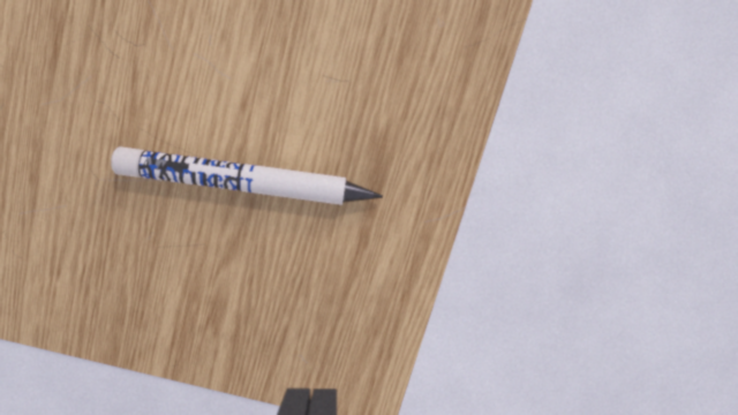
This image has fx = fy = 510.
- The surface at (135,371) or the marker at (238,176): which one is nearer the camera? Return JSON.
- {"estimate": "marker at (238,176)"}
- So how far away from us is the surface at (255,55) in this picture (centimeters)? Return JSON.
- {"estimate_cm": 23.4}
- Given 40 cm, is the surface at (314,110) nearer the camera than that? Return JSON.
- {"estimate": true}
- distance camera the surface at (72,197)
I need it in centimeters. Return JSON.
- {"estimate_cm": 24.7}
